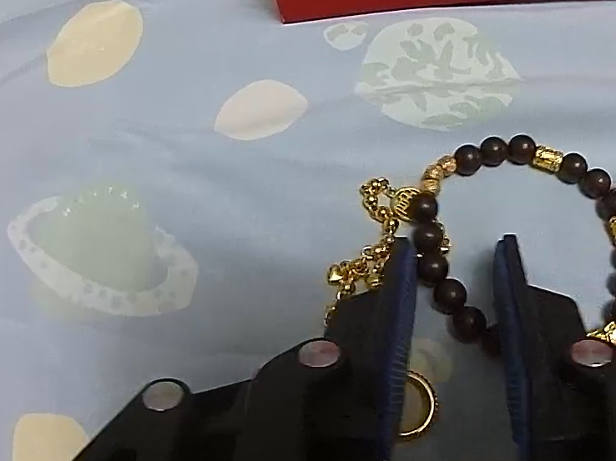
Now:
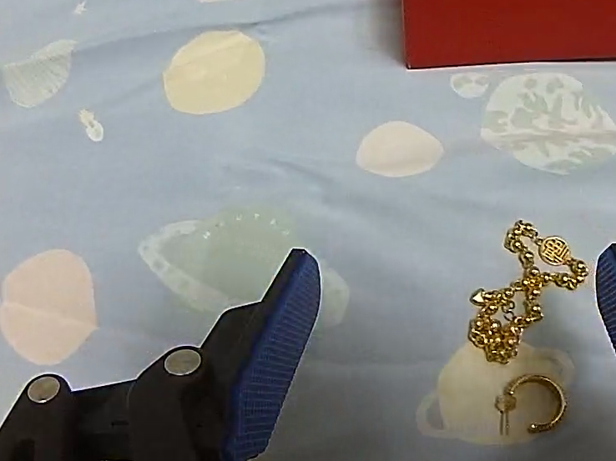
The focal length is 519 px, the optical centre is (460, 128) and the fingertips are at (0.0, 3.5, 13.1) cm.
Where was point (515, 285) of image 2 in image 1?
[367, 254]
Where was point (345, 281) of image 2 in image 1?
[194, 259]
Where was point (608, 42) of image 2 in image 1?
out of view
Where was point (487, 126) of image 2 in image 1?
[364, 80]
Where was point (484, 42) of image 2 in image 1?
out of view
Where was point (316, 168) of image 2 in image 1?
[172, 135]
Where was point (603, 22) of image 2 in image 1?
out of view
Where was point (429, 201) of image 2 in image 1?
[280, 163]
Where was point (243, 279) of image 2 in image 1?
[95, 258]
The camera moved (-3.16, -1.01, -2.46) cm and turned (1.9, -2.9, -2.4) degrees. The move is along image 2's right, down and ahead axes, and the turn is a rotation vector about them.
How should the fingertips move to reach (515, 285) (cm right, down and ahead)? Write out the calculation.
Same point in image 1: (367, 254)
Lens distortion: small
With the camera's turn undone = (367, 254) rotated by (-1.9, 2.9, 2.4) degrees = (388, 268)
Disparity in x = 388 - 515 = -127 px
Pixels from centre = 388 - 460 = -72 px
Depth = (focal length * move right - pixels from centre * move ahead) / disparity = (519 * (-3.16) - (-72) * (-2.46)) / (-127) = (-1640.04 - 177.12) / (-127) = -1817.16 / (-127) = 14.3 cm
Right of the camera ≈ 1.6 cm
Down from the camera ≈ 4.5 cm
From the fingertips = (right, down, depth) - fingertips = (1.6, 4.5, 14.3) - (0.0, 3.5, 13.1) = (1.6, 1.0, 1.2) cm
Between the fingers? maybe
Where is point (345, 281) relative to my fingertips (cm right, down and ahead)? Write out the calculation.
Same point in image 1: (194, 259)
Lens distortion: too large to triangulate
Depth by eye ≈ 14.7 cm
Right of the camera ≈ -3.4 cm
Down from the camera ≈ 4.5 cm
From the fingertips = (right, down, depth) - fingertips = (-3.4, 4.5, 14.7) - (0.0, 3.5, 13.1) = (-3.4, 1.0, 1.6) cm
Between the fingers? maybe
